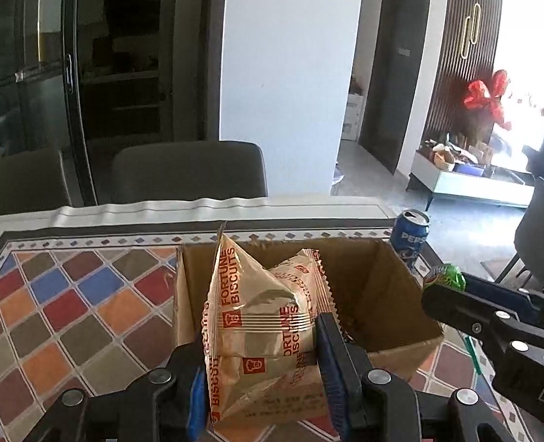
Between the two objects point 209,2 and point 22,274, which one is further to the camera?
point 209,2

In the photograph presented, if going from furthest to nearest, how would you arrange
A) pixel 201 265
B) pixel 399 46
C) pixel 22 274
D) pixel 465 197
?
pixel 399 46 > pixel 465 197 > pixel 22 274 > pixel 201 265

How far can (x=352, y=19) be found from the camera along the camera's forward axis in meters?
1.107

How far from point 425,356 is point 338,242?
15.2cm

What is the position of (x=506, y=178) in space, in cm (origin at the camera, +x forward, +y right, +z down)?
(227.3, 228.0, -46.8)

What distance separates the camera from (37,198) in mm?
647

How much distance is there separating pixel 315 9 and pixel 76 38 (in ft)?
3.638

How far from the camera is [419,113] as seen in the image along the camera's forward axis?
90.80 inches

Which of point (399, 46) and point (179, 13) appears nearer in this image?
point (179, 13)

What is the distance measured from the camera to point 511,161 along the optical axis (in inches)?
93.02

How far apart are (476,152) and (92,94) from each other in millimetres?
3827

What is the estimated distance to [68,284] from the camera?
41.3 centimetres

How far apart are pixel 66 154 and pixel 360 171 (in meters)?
2.795

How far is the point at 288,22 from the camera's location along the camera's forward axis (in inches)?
42.91

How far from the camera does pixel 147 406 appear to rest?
58 millimetres

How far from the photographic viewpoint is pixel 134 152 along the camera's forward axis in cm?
63.6

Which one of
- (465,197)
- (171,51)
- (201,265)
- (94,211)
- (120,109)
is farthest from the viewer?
(120,109)

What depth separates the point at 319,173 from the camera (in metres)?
1.541

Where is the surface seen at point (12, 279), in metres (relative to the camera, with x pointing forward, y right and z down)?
(0.397, -0.481, 0.097)

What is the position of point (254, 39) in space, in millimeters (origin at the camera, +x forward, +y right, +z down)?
(1112, -72, -771)

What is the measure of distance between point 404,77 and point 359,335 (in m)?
2.977

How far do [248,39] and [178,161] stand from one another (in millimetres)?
781

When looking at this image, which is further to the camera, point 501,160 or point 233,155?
point 501,160
